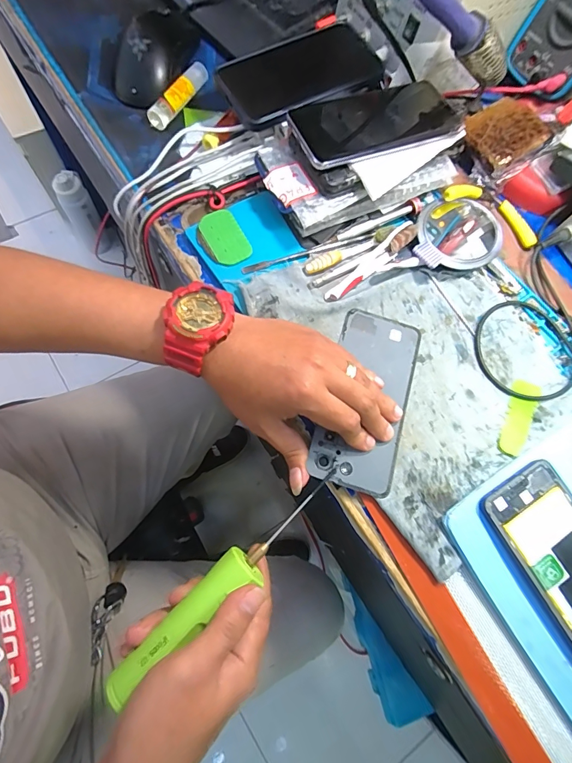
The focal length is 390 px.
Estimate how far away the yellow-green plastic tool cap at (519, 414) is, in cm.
33.7
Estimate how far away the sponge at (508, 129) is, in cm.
39.5
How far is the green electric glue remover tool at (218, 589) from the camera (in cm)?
27.8
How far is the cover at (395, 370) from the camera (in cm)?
33.2
